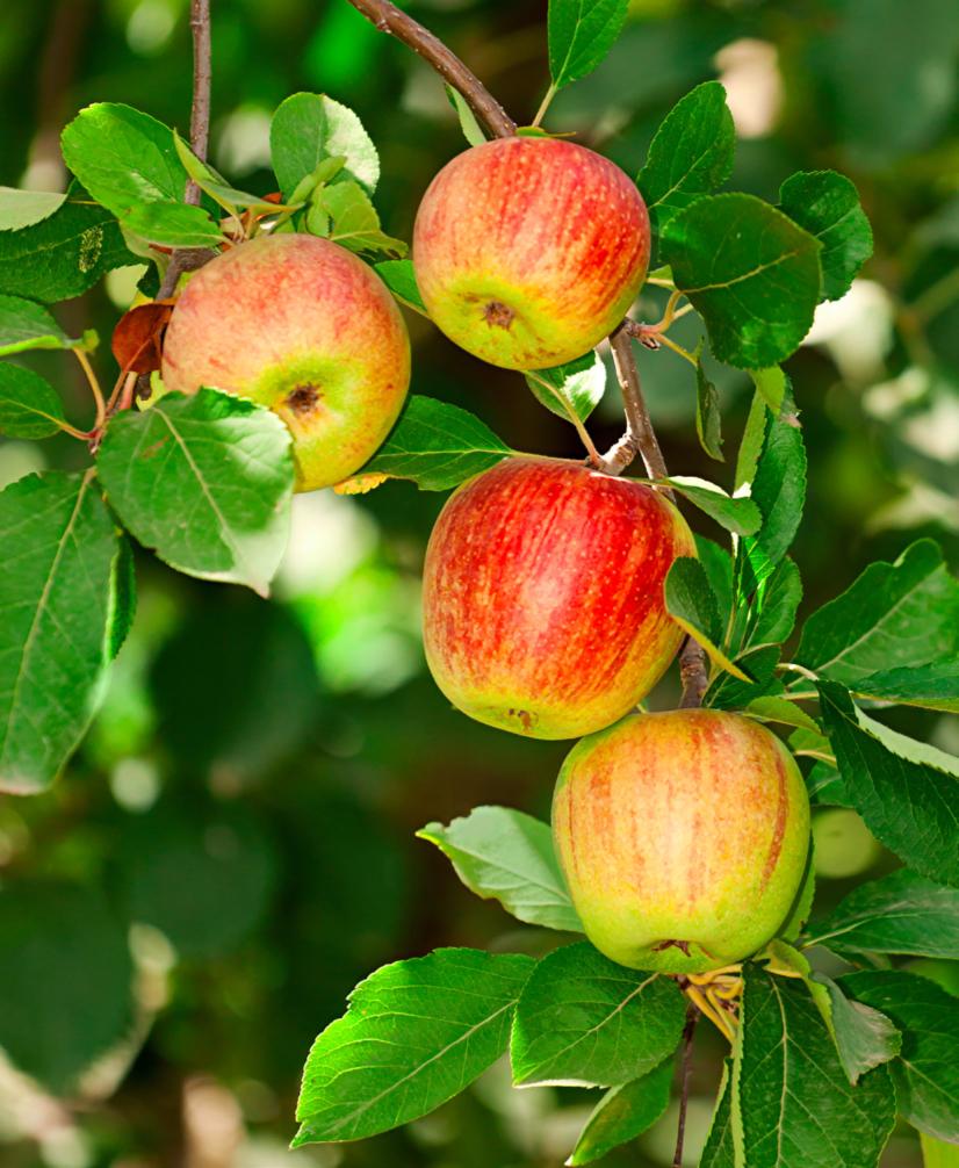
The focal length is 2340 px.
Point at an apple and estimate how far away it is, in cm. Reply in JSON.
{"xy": [549, 597], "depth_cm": 59.9}
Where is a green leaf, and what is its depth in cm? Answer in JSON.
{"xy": [408, 1042], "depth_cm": 62.6}
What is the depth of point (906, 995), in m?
0.639
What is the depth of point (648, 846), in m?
0.588
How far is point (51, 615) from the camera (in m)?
0.527
